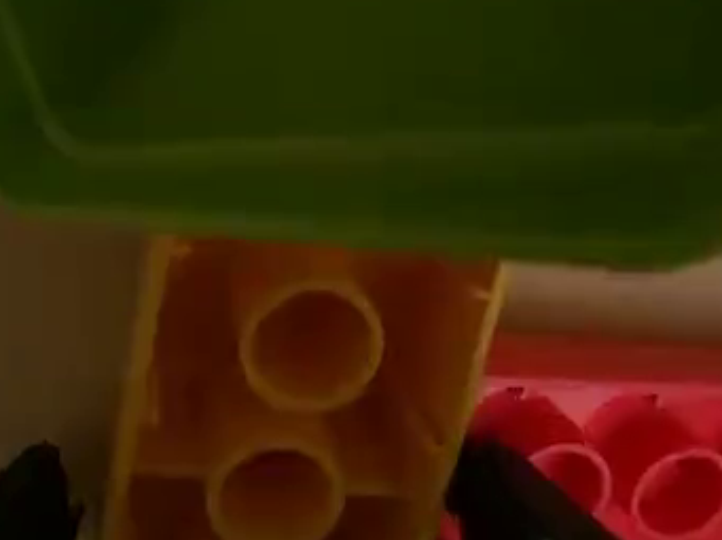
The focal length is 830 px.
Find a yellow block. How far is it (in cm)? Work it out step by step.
Location: (278, 500)
Endpoints: (114, 443), (440, 498)
Size in the image = sqrt((440 - 114)^2 + (498 - 443)^2) = 331 px
True size: about 3.2 cm
Distance = focal length * true size / size in the image = 830 * 3.2 / 331 = 8.0 cm
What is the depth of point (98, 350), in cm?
9.8
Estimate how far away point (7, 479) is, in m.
0.081
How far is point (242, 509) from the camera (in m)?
0.079
